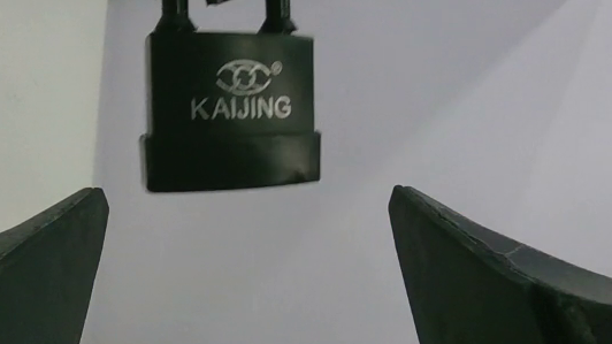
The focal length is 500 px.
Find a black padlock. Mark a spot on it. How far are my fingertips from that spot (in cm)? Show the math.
Where the fingertips would meet: at (247, 195), depth ≈ 15.0 cm
Black padlock: at (232, 137), depth ≈ 14.6 cm
Forward = object depth − fingertip depth = 14.6 − 15.0 = -0.4 cm
Right of the fingertips ≈ -0.4 cm
Down from the fingertips ≈ -1.7 cm
Total distance = √(forward² + right² + down²) = √((-0.4)² + (-0.4)² + (-1.7)²) = 1.8 cm
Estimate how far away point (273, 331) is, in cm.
69.2
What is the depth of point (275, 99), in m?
0.15
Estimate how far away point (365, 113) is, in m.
0.80
